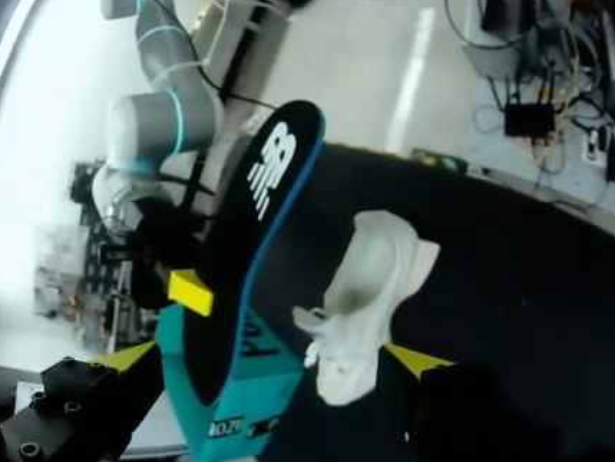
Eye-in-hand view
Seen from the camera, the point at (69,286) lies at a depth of 253.8 cm.
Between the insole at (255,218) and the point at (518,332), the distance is 32.1 cm.
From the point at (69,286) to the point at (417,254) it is 353.7 cm.
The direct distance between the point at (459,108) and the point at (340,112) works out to 78.6 cm.
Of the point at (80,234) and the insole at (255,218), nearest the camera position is the insole at (255,218).
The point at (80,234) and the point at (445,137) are 296.6 cm apart.
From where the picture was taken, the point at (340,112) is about 174.8 cm away.
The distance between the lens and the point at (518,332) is 27.8 cm.
